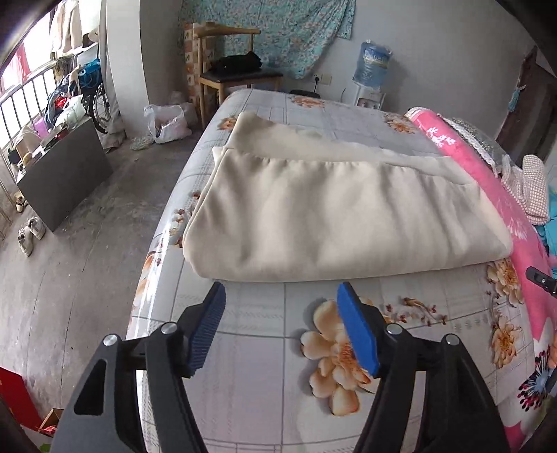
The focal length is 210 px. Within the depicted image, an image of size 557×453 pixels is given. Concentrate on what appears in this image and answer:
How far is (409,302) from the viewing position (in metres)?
0.192

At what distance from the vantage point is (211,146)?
0.320 m

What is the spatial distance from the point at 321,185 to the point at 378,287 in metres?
0.130

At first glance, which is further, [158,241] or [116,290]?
[116,290]

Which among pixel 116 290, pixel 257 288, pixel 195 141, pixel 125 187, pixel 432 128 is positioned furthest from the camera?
pixel 195 141

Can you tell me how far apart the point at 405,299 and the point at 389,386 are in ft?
0.596

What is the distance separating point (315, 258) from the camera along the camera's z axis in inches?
7.34

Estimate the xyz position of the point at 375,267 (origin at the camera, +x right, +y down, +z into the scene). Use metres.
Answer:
(0.094, 0.032, 0.191)

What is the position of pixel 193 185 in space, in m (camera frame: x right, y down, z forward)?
(-0.112, -0.065, 0.260)

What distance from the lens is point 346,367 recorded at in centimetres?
15.3

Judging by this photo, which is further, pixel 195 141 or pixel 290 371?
pixel 195 141

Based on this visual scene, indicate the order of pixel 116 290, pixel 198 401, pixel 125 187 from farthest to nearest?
1. pixel 125 187
2. pixel 116 290
3. pixel 198 401

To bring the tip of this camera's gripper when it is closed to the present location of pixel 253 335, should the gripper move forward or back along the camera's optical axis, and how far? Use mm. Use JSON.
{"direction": "forward", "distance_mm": 36}

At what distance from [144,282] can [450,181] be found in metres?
0.500

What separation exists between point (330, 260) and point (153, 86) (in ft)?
5.132

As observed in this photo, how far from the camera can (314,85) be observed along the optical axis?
58.18 inches

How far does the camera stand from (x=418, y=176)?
0.781ft

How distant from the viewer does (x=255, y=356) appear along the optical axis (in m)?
0.155

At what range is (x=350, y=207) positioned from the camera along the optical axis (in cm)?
21.6

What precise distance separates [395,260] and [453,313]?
12.1 cm

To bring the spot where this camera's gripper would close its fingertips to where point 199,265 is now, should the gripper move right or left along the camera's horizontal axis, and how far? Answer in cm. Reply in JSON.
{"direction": "left", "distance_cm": 6.9}

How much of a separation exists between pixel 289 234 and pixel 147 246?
29.81 inches

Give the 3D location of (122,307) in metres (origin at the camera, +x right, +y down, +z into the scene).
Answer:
(-0.553, 0.256, 0.579)

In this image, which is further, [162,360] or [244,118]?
[244,118]

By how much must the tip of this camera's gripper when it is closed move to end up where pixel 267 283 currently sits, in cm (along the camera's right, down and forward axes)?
(-1.0, 1.1, 6.5)

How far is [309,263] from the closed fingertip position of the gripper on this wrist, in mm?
62

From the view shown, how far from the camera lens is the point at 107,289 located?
60.3 centimetres
